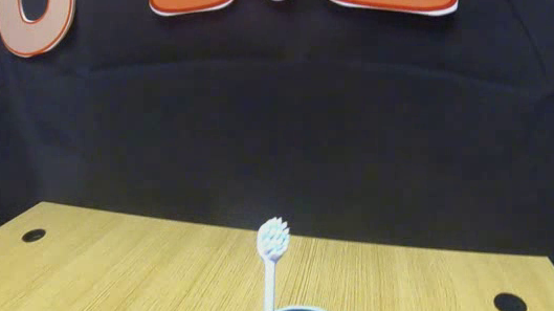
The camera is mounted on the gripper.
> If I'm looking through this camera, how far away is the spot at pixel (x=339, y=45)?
Around 37.3 cm.
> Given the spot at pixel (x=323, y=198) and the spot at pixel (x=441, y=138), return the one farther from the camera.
The spot at pixel (x=323, y=198).
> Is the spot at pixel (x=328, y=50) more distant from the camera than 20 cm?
Yes.
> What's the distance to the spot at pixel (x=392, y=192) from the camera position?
Around 46.4 cm.
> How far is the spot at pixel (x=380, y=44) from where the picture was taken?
Around 35.9 cm.
